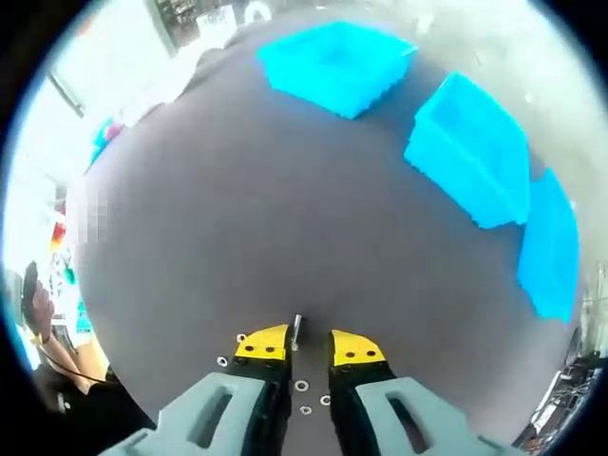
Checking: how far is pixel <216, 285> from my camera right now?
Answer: roughly 0.131 m
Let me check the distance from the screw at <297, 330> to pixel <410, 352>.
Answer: roughly 0.087 m
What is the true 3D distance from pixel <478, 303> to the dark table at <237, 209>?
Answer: roughly 0.219 m
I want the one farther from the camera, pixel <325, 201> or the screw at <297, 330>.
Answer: pixel <325, 201>
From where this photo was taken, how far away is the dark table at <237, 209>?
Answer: roughly 0.145 m
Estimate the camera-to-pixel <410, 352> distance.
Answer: roughly 0.119 m
